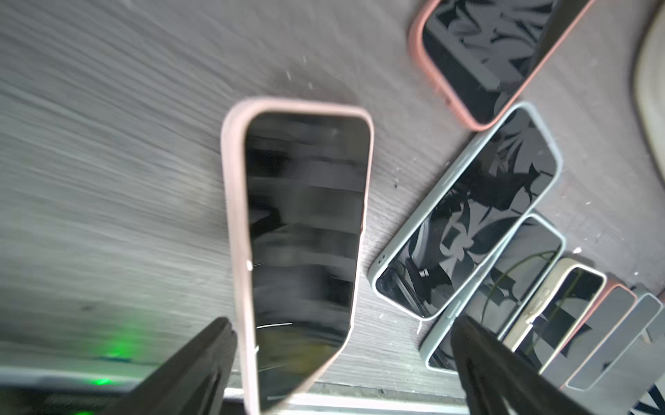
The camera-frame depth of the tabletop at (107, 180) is 0.102 m.
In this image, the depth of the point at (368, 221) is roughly 0.147 m.
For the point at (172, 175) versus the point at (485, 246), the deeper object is the point at (485, 246).
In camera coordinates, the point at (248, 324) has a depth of 0.117 m.
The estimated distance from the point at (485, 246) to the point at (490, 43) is 0.125 m.
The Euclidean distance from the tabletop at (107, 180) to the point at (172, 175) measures 0.025 m.
